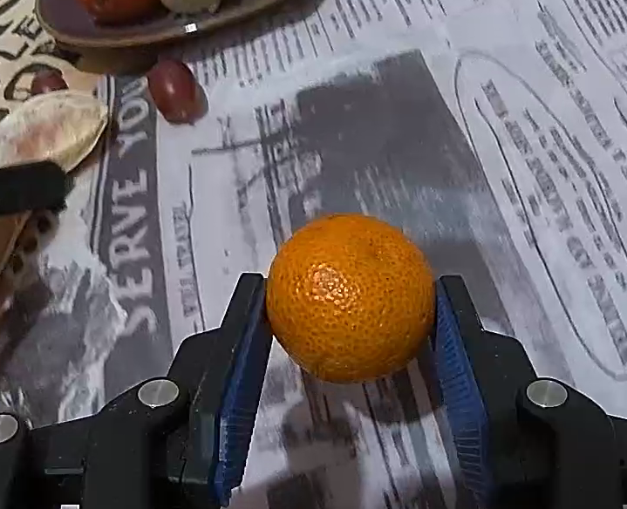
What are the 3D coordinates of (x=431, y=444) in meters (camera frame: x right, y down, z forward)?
(0.031, 0.053, 0.141)

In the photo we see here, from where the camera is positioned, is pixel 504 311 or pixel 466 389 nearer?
pixel 466 389

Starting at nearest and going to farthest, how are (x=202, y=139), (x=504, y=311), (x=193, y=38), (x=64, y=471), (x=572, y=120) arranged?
(x=64, y=471) < (x=504, y=311) < (x=572, y=120) < (x=202, y=139) < (x=193, y=38)

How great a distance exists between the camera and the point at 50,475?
2.76 inches

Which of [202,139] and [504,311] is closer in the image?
[504,311]

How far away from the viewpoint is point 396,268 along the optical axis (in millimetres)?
108

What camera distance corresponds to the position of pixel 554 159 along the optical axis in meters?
0.166

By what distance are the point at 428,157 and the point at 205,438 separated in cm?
13.1

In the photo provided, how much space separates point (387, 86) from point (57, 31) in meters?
0.163

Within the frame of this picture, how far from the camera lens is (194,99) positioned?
0.668 ft

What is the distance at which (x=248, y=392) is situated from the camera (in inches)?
3.69

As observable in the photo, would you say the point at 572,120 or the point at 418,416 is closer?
the point at 418,416

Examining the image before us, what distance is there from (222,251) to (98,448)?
0.113 m

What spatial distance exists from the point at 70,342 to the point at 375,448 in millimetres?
104

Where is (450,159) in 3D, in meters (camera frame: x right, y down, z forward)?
(0.046, -0.032, 0.177)

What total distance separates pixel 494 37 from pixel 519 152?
0.190ft

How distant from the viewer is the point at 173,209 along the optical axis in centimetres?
19.0

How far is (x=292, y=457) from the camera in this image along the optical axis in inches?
5.76

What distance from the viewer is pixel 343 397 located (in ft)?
0.499

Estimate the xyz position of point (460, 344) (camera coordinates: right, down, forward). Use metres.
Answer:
(0.027, 0.017, 0.096)

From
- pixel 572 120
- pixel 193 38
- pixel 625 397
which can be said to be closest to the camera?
pixel 625 397

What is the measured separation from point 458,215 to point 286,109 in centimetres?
8.1

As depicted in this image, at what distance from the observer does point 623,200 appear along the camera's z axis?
0.154 m
